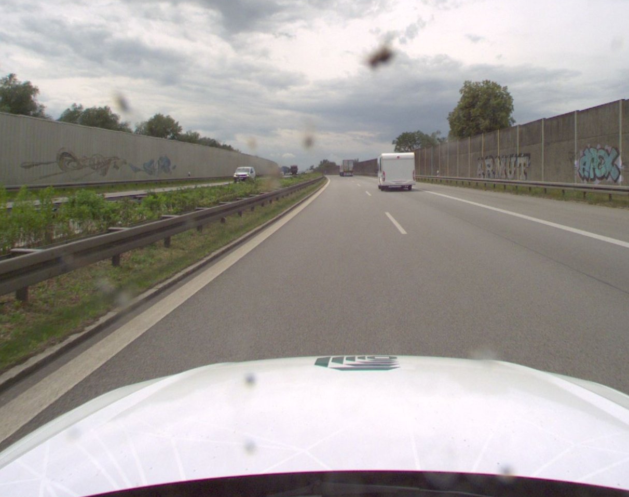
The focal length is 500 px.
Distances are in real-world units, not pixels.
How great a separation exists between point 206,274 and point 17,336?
133 inches

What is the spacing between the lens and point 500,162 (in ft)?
118

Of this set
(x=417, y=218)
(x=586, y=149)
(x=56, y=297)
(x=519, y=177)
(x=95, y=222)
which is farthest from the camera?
(x=519, y=177)

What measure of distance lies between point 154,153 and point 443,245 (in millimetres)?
42983

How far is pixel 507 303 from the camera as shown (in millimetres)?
5562

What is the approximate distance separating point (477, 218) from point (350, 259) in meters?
7.38

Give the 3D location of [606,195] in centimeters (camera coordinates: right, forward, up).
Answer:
(1182, 1944, 209)

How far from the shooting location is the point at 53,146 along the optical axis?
106 feet

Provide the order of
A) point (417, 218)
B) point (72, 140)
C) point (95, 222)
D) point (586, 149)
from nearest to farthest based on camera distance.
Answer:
1. point (95, 222)
2. point (417, 218)
3. point (586, 149)
4. point (72, 140)

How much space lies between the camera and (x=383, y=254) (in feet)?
29.7

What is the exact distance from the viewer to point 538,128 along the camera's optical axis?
2863 cm

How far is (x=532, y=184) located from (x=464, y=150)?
21567 mm

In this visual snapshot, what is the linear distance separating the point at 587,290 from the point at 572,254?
2580 millimetres

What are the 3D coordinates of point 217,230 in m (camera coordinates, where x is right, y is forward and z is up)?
(-2.18, 11.90, 0.46)

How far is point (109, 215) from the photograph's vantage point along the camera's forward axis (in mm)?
8656

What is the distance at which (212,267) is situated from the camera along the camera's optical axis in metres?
8.48

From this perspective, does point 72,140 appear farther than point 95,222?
Yes

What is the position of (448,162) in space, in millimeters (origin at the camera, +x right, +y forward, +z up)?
(14400, 52079, 9053)

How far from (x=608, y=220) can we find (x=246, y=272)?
1019cm

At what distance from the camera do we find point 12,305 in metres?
5.45

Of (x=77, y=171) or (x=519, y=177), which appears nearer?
(x=519, y=177)

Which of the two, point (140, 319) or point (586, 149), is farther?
point (586, 149)

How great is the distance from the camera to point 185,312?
5.82m
